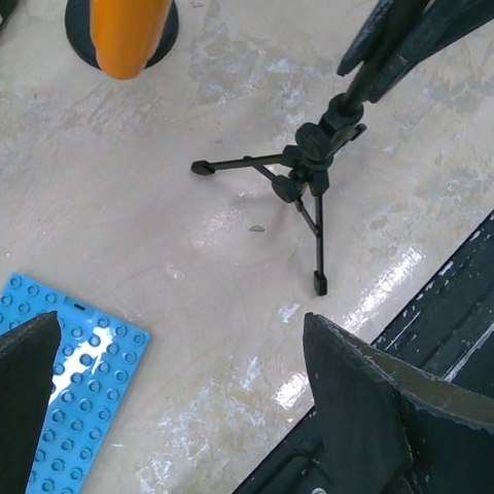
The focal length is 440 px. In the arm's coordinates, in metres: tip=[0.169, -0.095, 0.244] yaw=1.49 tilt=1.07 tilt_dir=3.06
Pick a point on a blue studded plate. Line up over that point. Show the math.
Blue studded plate: at (102, 347)
Going straight down, the gripper lands at: (189, 341)
Gap right in the picture: about -0.071 m
Gap up in the picture: about -0.006 m
Picture right, in the arm's axes = (cos(yaw), sin(yaw)) = (cos(1.49), sin(1.49)) = (0.081, 0.997)
Picture up, in the arm's axes = (-sin(yaw), cos(yaw)) = (-0.997, 0.081)
Move = gap right * picture right + gap up * picture up = -0.071 * (0.081, 0.997) + (-0.006) * (-0.997, 0.081) = (0.000, -0.071) m
Target = tip + move = (0.169, -0.095) + (0.000, -0.071) = (0.169, -0.166) m
Distance to move = sqrt(0.000^2 + (-0.071)^2) = 0.071 m
Already lined up (within 0.02 m)? 0.071 >= 0.02, so no
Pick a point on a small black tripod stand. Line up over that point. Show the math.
Small black tripod stand: at (411, 28)
Going straight down, the gripper lands at: (189, 341)
Gap right in the picture: about 0.087 m
Gap up in the picture: about 0.113 m
Picture right, in the arm's axes = (cos(yaw), sin(yaw)) = (cos(1.49), sin(1.49)) = (0.081, 0.997)
Picture up, in the arm's axes = (-sin(yaw), cos(yaw)) = (-0.997, 0.081)
Move = gap right * picture right + gap up * picture up = 0.087 * (0.081, 0.997) + 0.113 * (-0.997, 0.081) = (-0.106, 0.096) m
Target = tip + move = (0.169, -0.095) + (-0.106, 0.096) = (0.063, 0.001) m
Distance to move = sqrt((-0.106)^2 + 0.096^2) = 0.143 m
Already lined up (within 0.02 m)? 0.143 >= 0.02, so no
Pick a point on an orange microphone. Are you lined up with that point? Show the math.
Orange microphone: at (122, 31)
Going straight down, the gripper lands at: (189, 341)
Gap right in the picture: about -0.028 m
Gap up in the picture: about 0.128 m
Picture right, in the arm's axes = (cos(yaw), sin(yaw)) = (cos(1.49), sin(1.49)) = (0.081, 0.997)
Picture up, in the arm's axes = (-sin(yaw), cos(yaw)) = (-0.997, 0.081)
Move = gap right * picture right + gap up * picture up = -0.028 * (0.081, 0.997) + 0.128 * (-0.997, 0.081) = (-0.130, -0.018) m
Target = tip + move = (0.169, -0.095) + (-0.130, -0.018) = (0.039, -0.113) m
Distance to move = sqrt((-0.130)^2 + (-0.018)^2) = 0.131 m
Lined up (within 0.02 m)? 0.131 >= 0.02, so no
